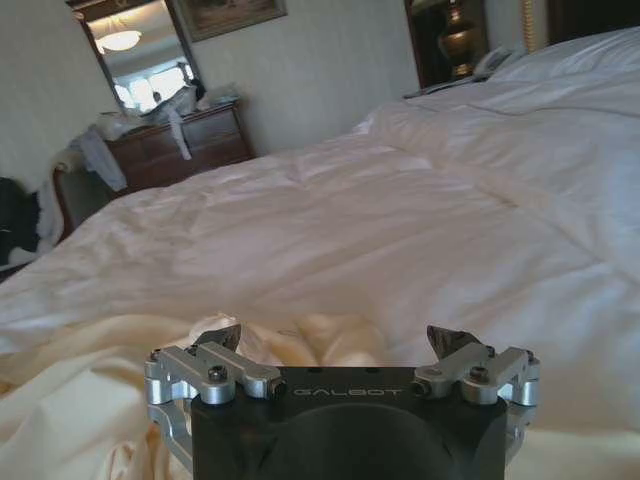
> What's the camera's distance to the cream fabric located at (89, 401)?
33.0 centimeters
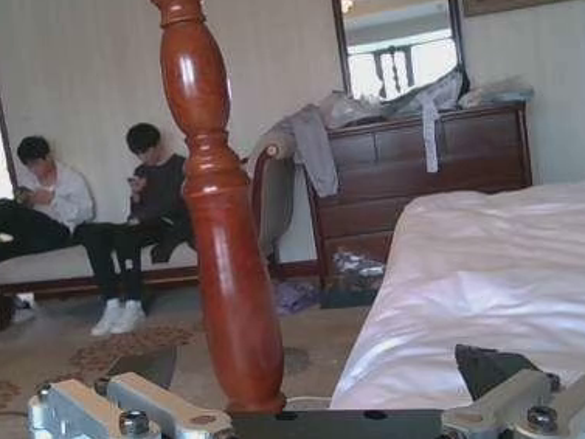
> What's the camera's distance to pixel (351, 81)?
366.3 centimeters
